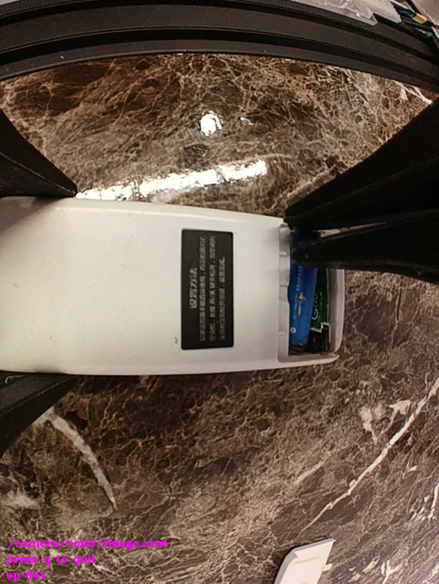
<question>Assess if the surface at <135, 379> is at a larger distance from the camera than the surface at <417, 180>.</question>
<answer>yes</answer>
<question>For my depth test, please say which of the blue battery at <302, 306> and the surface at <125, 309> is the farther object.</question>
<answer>blue battery at <302, 306></answer>
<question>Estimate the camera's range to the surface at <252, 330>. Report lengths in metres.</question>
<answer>0.100</answer>
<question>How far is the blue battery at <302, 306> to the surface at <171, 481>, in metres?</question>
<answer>0.085</answer>
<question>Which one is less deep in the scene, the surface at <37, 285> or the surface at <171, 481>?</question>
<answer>surface at <37, 285></answer>
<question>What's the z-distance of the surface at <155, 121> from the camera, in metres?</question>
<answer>0.113</answer>
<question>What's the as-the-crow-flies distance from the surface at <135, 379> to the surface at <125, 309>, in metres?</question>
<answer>0.032</answer>
